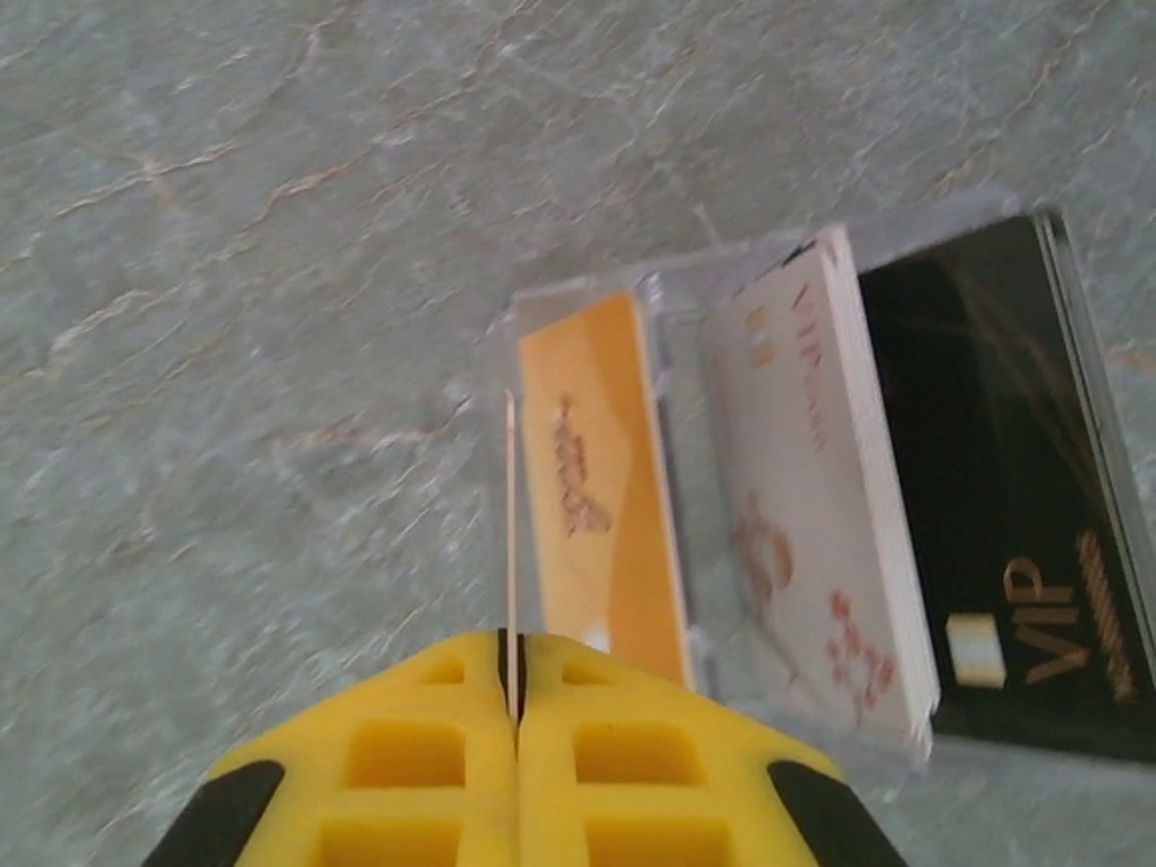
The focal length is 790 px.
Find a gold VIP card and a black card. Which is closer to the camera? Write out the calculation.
Gold VIP card: at (591, 436), depth ~ 16.9 cm
Black card: at (1032, 597), depth ~ 13.1 cm
Comparison: 13.1 < 16.9
Closer to the camera: black card
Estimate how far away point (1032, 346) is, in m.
0.13
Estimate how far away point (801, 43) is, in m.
0.22
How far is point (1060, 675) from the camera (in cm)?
12.7
